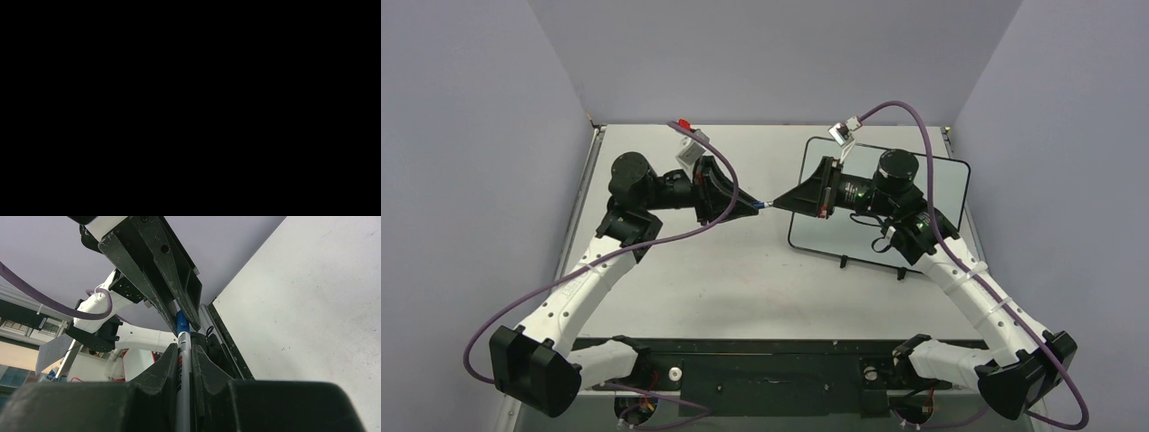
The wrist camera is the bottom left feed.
For this image, determine the depth of pixel 281,310. (Unit: centimetres)
=> 53.7 centimeters.
Work out how far the blue cap at 181,324 is from the camera's viewpoint. (Unit: centimetres)
=> 17.4 centimeters.
Could you tell me how far apart the blue cap at 181,324 and pixel 20,330 really are in centimetres?
=> 339.3 centimeters.
What depth would a depth sensor at the camera report for pixel 22,371 in centimetres?
=> 263.9 centimeters.
Pixel 220,329 — depth in centimetres?
=> 71.7 centimeters.
